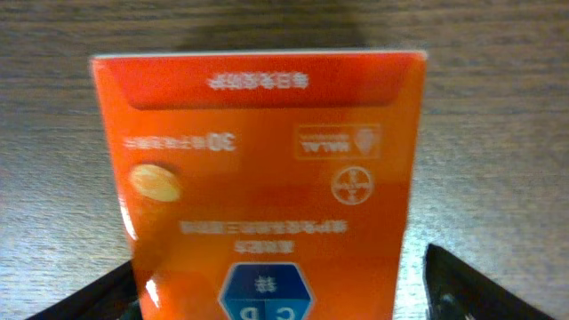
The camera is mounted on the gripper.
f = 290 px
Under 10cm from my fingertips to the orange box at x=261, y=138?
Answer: yes
